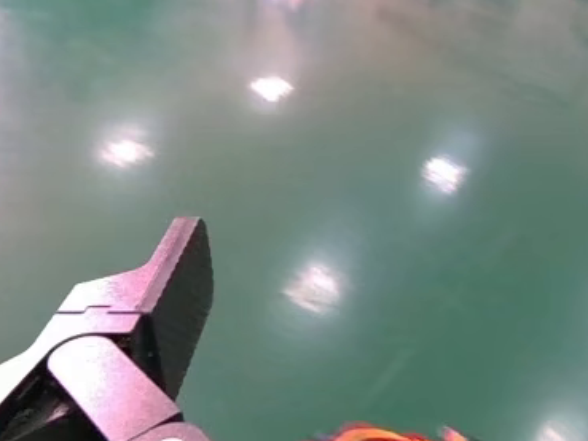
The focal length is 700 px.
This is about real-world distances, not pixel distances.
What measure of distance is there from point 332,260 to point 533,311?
0.578 metres

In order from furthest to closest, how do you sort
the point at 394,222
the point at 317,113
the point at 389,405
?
the point at 317,113 → the point at 394,222 → the point at 389,405

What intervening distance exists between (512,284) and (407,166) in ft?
1.915

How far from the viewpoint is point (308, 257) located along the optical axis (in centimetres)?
190.8

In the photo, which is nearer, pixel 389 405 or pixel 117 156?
pixel 389 405

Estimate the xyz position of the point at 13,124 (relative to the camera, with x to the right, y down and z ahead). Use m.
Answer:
(-0.812, -0.282, 2.141)

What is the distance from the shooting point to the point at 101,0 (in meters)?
2.866

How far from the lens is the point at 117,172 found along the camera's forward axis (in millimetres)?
2048

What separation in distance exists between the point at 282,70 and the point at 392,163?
0.648m

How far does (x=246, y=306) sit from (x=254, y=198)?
16.84 inches

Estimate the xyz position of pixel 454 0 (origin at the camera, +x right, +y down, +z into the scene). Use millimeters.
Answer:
(870, -1190, 3648)

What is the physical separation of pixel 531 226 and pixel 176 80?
52.02 inches

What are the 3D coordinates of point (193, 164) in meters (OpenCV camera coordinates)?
(-0.294, -0.168, 2.133)

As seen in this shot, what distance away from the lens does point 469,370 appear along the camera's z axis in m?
1.679

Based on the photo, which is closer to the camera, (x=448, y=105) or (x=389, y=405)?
(x=389, y=405)

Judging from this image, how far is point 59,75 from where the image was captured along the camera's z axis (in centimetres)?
238.6

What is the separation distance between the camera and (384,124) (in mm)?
2517

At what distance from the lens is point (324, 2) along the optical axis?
3290mm

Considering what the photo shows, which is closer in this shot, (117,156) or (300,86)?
(117,156)

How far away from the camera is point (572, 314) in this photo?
6.203 feet

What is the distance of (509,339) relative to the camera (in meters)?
1.781

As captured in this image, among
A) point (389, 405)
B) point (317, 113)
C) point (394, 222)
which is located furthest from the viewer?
point (317, 113)

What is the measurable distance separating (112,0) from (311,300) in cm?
173.3
